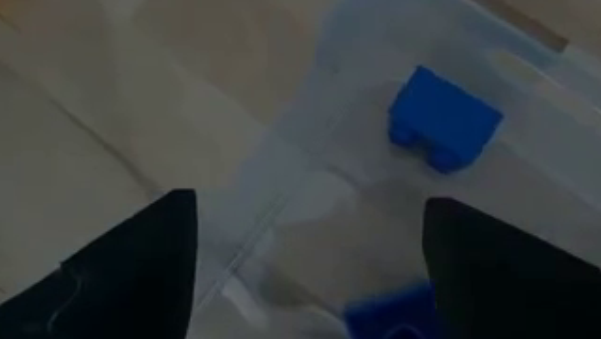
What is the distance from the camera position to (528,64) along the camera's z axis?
234 mm

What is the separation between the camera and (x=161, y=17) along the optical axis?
0.255m

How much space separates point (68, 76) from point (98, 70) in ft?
0.047

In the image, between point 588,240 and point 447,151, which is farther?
point 588,240

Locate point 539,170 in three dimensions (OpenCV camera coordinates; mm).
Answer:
(88, 0, 232)

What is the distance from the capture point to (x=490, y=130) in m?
0.203

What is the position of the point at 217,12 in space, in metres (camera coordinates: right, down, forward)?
(-0.035, -0.066, 0.251)

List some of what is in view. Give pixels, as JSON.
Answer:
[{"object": "clear bin", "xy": [594, 219]}]

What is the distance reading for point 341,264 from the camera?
9.46 inches

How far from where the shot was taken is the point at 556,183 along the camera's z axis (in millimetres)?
231

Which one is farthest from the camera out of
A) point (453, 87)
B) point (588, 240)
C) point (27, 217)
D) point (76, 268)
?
point (27, 217)

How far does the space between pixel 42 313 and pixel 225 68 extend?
19.6cm

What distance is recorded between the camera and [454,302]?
0.320 ft

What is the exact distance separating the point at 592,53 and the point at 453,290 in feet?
0.558

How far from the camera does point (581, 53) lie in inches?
9.13

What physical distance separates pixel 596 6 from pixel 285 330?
170mm

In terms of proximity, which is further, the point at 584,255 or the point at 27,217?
the point at 27,217

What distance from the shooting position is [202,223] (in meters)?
0.248
